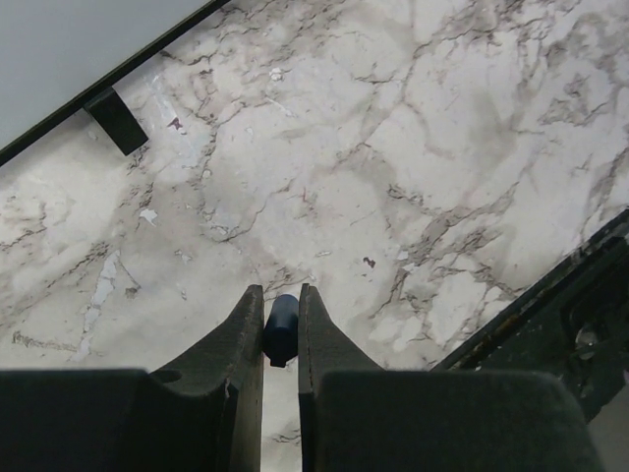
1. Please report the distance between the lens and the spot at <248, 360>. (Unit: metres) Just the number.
0.085
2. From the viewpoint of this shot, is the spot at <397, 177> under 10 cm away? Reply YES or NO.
NO
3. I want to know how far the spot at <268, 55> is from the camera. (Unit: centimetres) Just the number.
22.8
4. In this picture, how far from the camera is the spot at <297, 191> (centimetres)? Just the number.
24.0
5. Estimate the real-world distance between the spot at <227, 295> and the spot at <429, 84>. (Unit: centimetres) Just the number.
18.6
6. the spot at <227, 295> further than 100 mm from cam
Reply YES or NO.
YES
